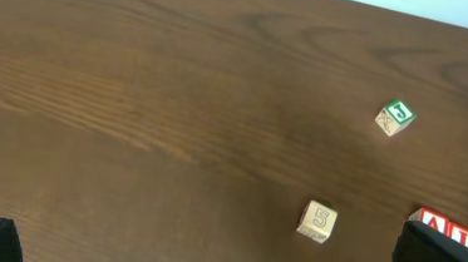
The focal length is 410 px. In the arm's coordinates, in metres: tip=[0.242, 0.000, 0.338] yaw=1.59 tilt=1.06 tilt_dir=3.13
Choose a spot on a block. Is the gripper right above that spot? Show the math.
Block: at (319, 216)
Spot straight below the gripper: below the image
Offset right in the image ≈ 0.144 m
Offset up in the image ≈ 0.113 m
Image right, in the arm's axes = (cos(yaw), sin(yaw)) = (cos(1.59), sin(1.59)) = (-0.019, 1.000)
Image up, in the arm's axes = (-sin(yaw), cos(yaw)) = (-1.000, -0.019)
Move = offset right · image right + offset up · image up = 0.144 · (-0.019, 1.000) + 0.113 · (-1.000, -0.019) = (-0.116, 0.142) m
Goal = tip + move = (0.242, 0.000) + (-0.116, 0.142) = (0.126, 0.142) m
Distance to move = √((-0.116)² + 0.142²) = 0.183 m
Lined up (within 0.02 m)? 0.183 ≥ 0.02, so no
